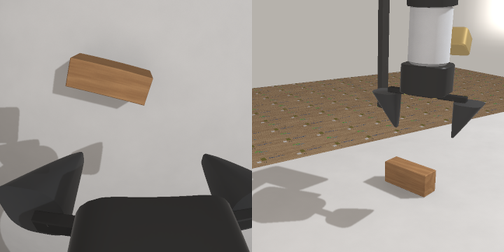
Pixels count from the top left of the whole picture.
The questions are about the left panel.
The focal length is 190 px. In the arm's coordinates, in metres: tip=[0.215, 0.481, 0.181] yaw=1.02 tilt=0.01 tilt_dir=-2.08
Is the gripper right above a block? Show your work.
Block: pixel (108, 78)
Spot straight below the gripper: (139, 100)
Gap right in the image ≈ -0.026 m
Gap up in the image ≈ 0.029 m
Image right, in the arm's axes = (cos(yaw), sin(yaw)) = (cos(1.02), sin(1.02)) = (0.523, 0.852)
Image up, in the arm's axes = (-sin(yaw), cos(yaw)) = (-0.852, 0.523)
Move = gap right × image right + gap up × image up = -0.026 × (0.523, 0.852) + 0.029 × (-0.852, 0.523) = (-0.038, -0.007) m
New position = tip + move = (0.215, 0.481) + (-0.038, -0.007) = (0.177, 0.474) m
Length of the move = √((-0.038)² + (-0.007)²) = 0.039 m
Lined up (within 0.02 m)? 0.039 ≥ 0.02, so no
